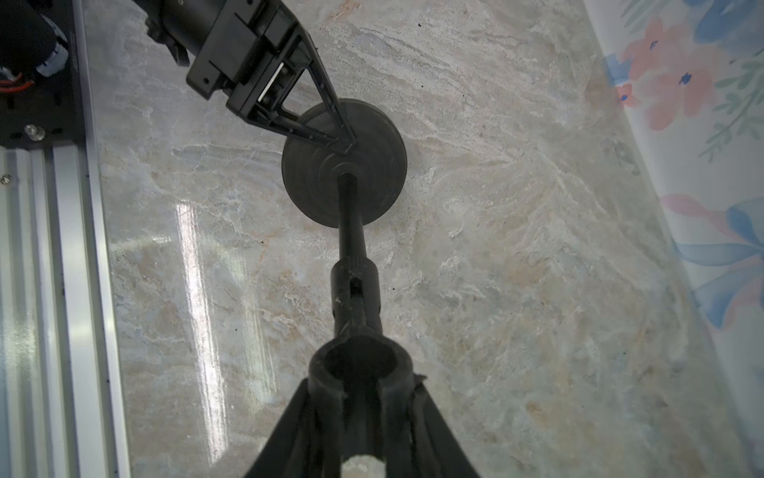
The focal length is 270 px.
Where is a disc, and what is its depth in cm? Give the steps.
Location: (314, 166)
Endpoints: (296, 205), (397, 130)
Apparent span = √((397 - 296)² + (205 - 130)²) = 126 px
Actual span ≈ 10.6 cm
Depth = focal length · actual span / apparent span = 270 · 10.6 / 126 = 22.7 cm
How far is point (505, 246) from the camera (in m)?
0.35
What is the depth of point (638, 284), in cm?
38.8
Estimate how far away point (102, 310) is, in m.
0.26
